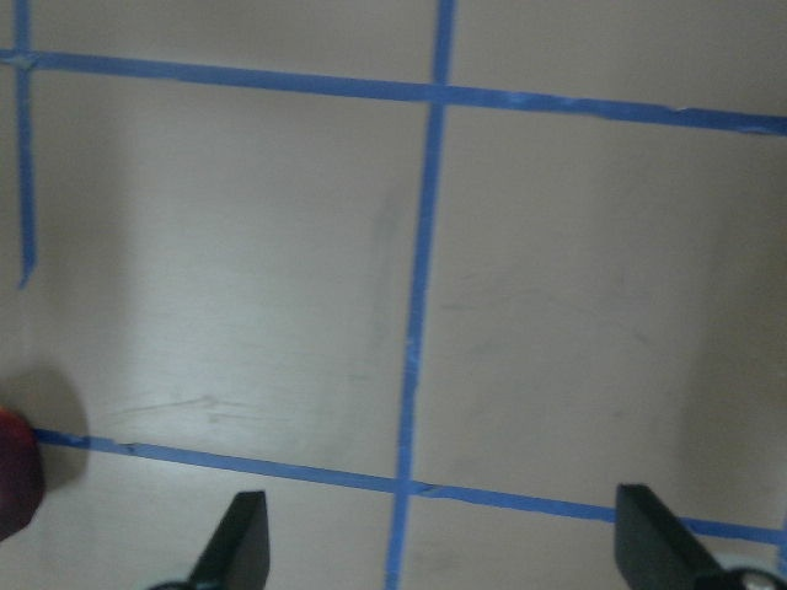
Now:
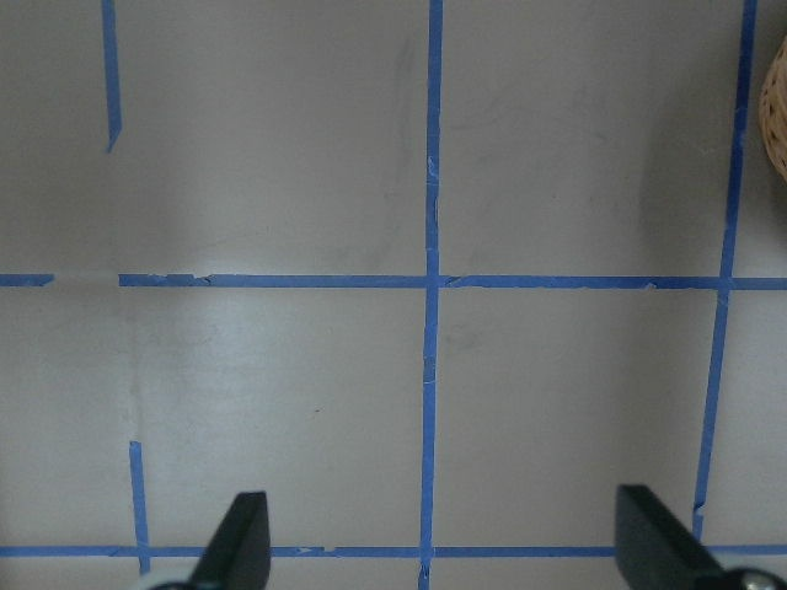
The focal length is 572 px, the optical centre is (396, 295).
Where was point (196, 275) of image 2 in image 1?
[116, 441]
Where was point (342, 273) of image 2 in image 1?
[290, 462]
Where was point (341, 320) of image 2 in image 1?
[285, 515]
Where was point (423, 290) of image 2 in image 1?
[390, 495]
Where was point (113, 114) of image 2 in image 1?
[29, 246]
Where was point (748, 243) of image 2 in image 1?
out of view
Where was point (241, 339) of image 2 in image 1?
[165, 521]
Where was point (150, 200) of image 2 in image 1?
[67, 350]
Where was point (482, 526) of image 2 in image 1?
out of view
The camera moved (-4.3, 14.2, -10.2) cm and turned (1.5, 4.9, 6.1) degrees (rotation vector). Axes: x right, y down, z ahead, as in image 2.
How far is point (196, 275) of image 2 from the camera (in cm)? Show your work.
In image 1: (116, 441)
Lens distortion: small
Corrected for the turn = (116, 441) rotated by (-1.5, -4.9, -6.1) degrees = (69, 498)
Disparity in y = 498 - 275 = 223 px
Pixels from centre = 498 - 295 = 203 px
Depth = (focal length * move down - pixels from centre * move ahead) / disparity = (572 * 14.2 - 203 * (-10.2)) / 223 = (8122.4 - (-2070.6)) / 223 = 10193 / 223 = 45.7 cm
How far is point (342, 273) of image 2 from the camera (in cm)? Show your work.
In image 1: (290, 462)
Lens distortion: small
Corrected for the turn = (290, 462) rotated by (-1.5, -4.9, -6.1) degrees = (257, 495)
Disparity in y = 495 - 273 = 222 px
Pixels from centre = 495 - 295 = 200 px
Depth = (focal length * move down - pixels from centre * move ahead) / disparity = (572 * 14.2 - 200 * (-10.2)) / 222 = (8122.4 - (-2040)) / 222 = 10162.4 / 222 = 45.8 cm
